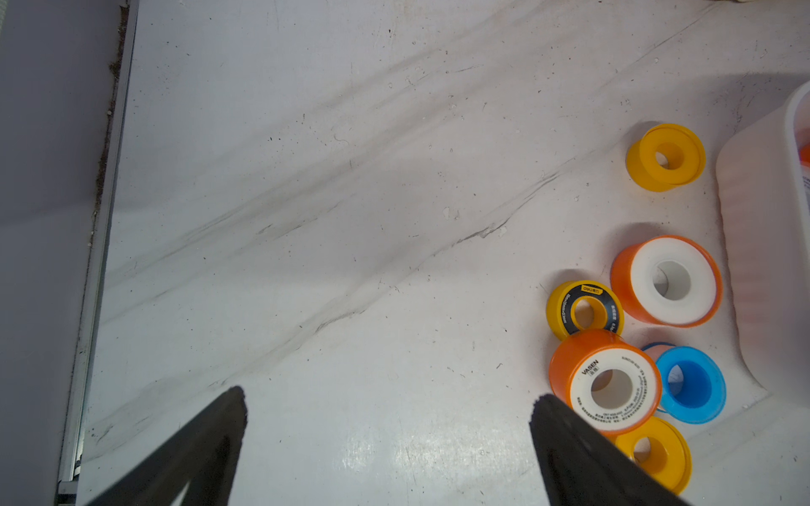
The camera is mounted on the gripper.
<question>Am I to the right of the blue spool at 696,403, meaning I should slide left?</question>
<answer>no</answer>
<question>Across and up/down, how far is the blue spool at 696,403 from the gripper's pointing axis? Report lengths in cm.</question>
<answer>It's 23.7 cm right and 11.6 cm down.</answer>
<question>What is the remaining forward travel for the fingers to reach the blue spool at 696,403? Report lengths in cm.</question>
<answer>Looks like 8.7 cm.</answer>
